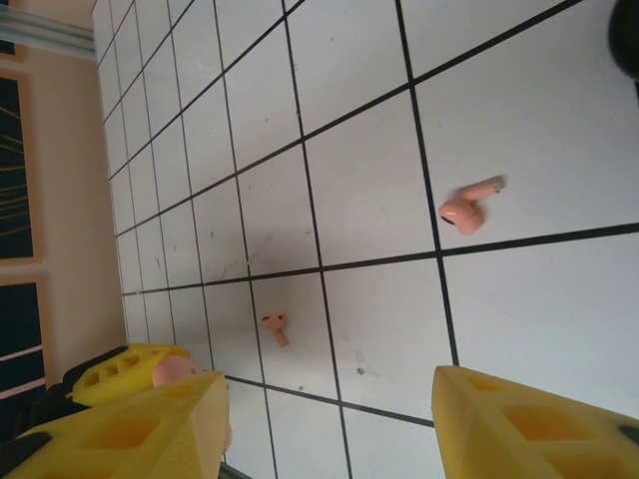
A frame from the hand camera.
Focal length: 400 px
Quick one: the surface at (243, 465) nearer the lens than the surface at (184, 314)? (Y/N)
Y
Distance, the surface at (65, 93) to the pink charging case at (175, 367)? (in centimetres) Just the number.
71.9
Report the depth value at the surface at (342, 396). (in centimetres) Just the number.
28.9
Less than 10 cm between the lens and the pink charging case at (175, 367)? (Y/N)
N
distance from camera to the surface at (65, 93)? (in centimetres) Just the number.
72.0
Which lies at a shorter distance from the camera: the surface at (160, 127) or the surface at (552, 244)?
surface at (552, 244)
Measure the surface at (342, 396) to the surface at (184, 314), straight line. (in centimetres) Just the number.
27.1
